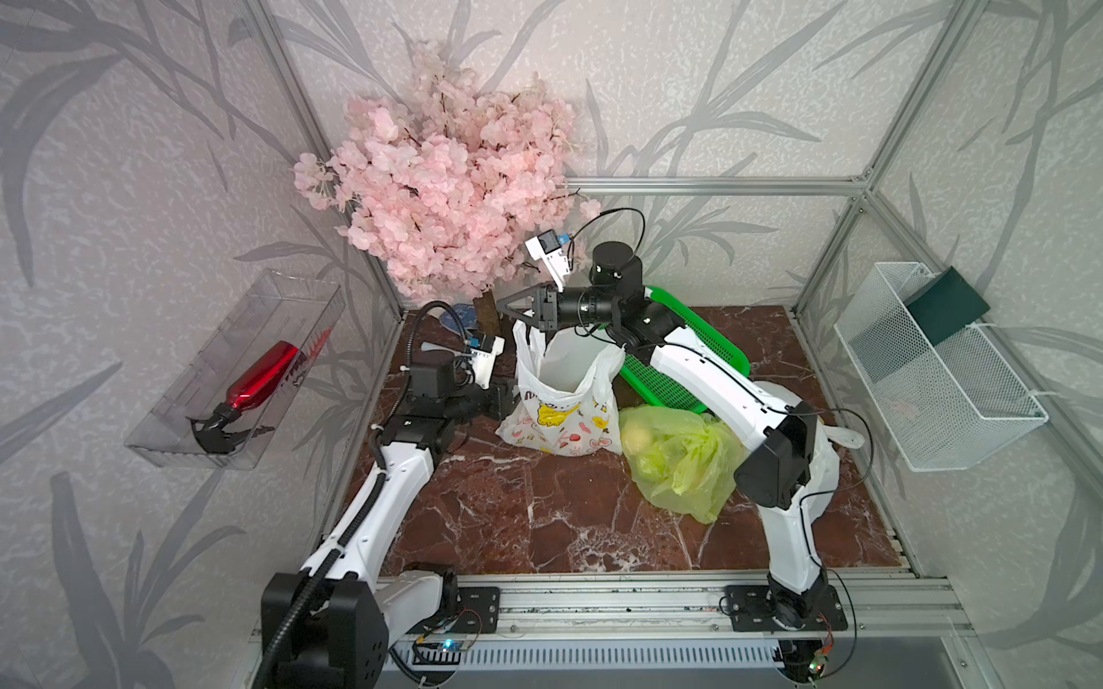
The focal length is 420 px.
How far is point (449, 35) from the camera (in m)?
0.765
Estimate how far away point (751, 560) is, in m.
0.810
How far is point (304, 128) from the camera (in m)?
0.839
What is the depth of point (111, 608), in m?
0.518
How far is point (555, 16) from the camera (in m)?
0.743
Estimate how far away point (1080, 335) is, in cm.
57.7
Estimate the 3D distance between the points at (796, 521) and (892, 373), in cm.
40.3
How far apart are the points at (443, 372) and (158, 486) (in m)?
0.403
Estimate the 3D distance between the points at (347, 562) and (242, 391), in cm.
36.9
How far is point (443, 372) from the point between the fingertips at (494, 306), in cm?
12.7
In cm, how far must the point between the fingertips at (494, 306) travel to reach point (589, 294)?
15.1
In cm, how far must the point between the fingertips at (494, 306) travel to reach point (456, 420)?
18.9
